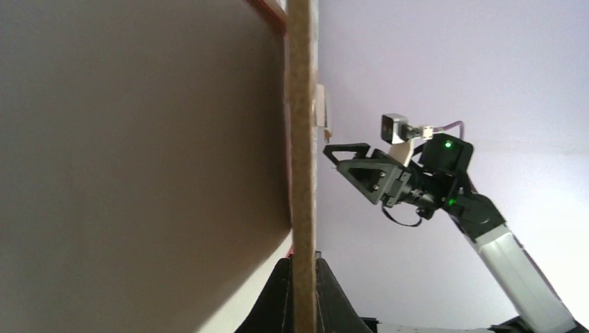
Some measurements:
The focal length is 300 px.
Q1. How far does the camera sit from the point at x=71, y=74?
A. 4.5 inches B. 3.0 inches
A1. A.

Q2. The point at x=1, y=115 closer than 2 inches to the lens?
A. No B. Yes
A2. A.

Q3. What's the camera depth reading for the point at x=559, y=282?
A. 60.9 inches B. 129.0 inches C. 273.3 inches D. 28.8 inches
A3. D.

